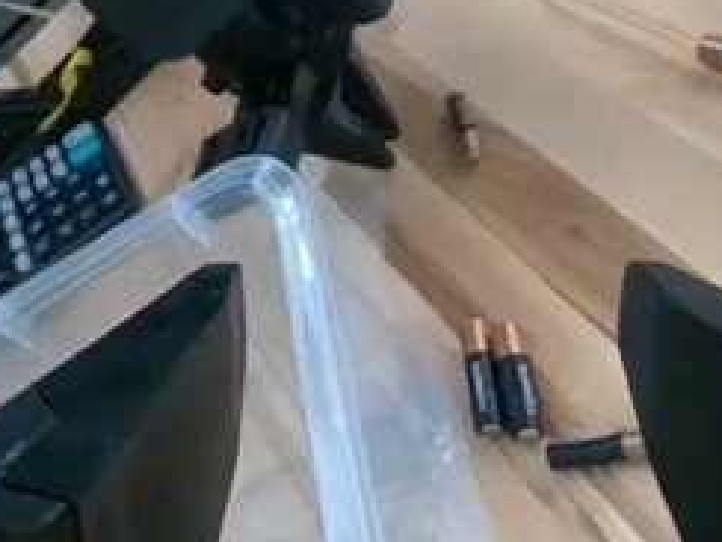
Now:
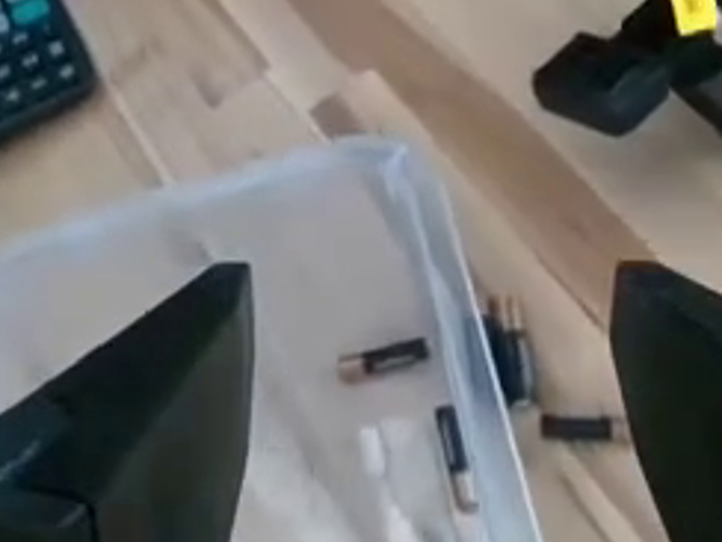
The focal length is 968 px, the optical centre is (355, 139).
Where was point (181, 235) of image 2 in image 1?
hidden
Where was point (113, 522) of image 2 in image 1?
on the gripper
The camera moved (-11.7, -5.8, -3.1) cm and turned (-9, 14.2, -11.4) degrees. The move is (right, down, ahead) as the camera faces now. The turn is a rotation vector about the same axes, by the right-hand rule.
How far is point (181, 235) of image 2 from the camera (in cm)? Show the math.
Same point in image 1: hidden, so can't triangulate
Depth ≈ 51.2 cm
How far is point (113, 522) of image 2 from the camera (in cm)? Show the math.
Same point in image 1: it moves with the camera, so can't triangulate
Depth ≈ 5.9 cm
